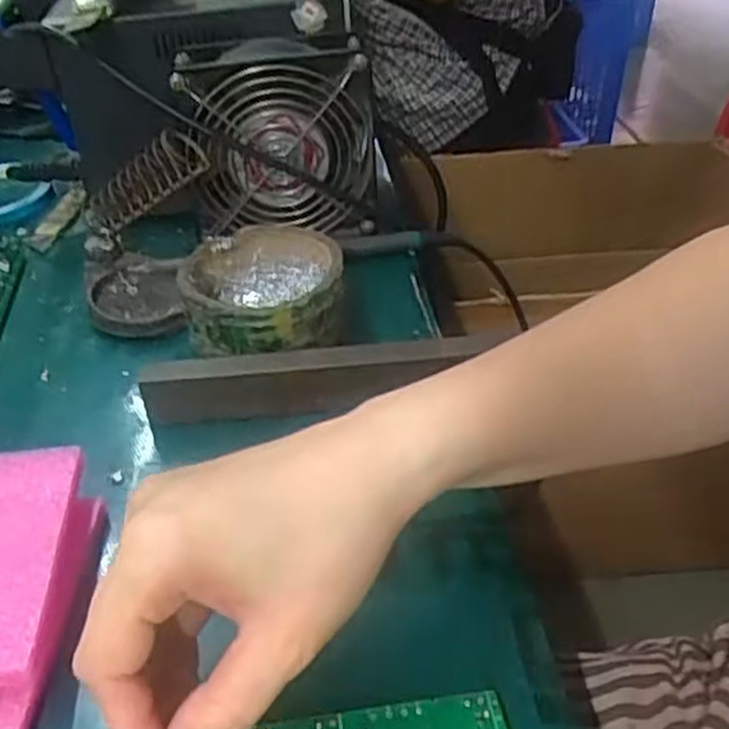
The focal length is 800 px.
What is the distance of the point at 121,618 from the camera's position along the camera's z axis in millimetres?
224

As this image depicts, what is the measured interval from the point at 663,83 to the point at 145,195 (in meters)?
2.36

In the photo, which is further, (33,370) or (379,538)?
(33,370)

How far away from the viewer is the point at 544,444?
299 millimetres

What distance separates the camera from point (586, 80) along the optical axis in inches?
84.23

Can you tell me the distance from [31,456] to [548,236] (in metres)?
0.99

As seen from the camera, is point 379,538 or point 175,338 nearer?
point 379,538

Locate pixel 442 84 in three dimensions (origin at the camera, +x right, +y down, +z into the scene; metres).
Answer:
(0.104, -0.374, 1.087)

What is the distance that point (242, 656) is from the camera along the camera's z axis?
234 mm

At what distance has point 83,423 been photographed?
1.325 feet

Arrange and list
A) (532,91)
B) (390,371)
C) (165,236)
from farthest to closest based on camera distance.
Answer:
(532,91) > (165,236) > (390,371)

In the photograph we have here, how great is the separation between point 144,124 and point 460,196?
2.252 feet

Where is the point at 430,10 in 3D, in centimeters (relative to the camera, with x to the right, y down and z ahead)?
(8.5, -46.6, 107.3)

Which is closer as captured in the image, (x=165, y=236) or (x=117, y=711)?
(x=117, y=711)

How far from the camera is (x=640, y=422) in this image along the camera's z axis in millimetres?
330

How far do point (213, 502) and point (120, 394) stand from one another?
0.21m

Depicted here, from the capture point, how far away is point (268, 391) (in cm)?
39.9

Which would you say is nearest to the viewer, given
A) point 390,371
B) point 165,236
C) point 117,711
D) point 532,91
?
point 117,711

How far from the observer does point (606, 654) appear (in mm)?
453

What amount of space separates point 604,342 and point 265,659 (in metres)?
0.18

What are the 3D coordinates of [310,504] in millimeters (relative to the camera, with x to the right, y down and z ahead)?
(-16, 42, 239)

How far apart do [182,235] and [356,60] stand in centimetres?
16.9

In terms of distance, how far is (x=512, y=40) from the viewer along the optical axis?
1.11m
